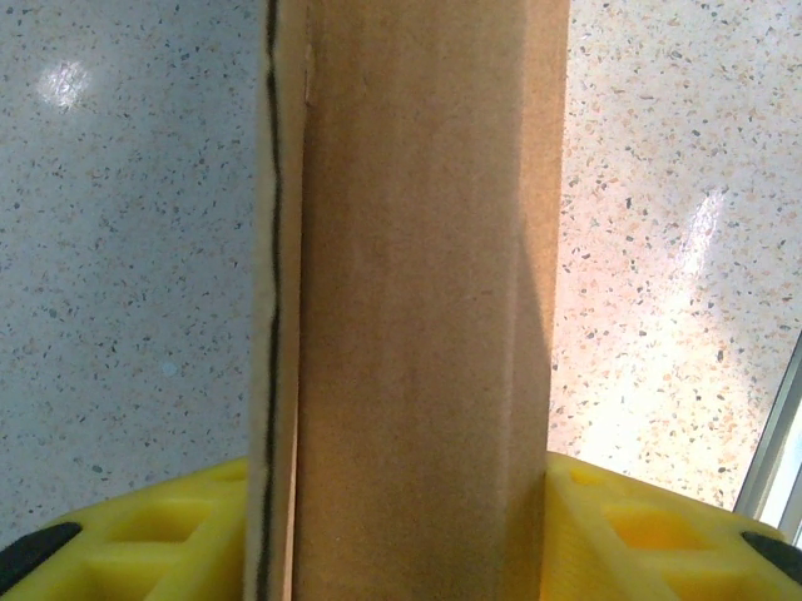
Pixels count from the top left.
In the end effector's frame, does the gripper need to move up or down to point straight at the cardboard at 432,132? up
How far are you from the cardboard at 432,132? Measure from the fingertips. roughly 63 mm
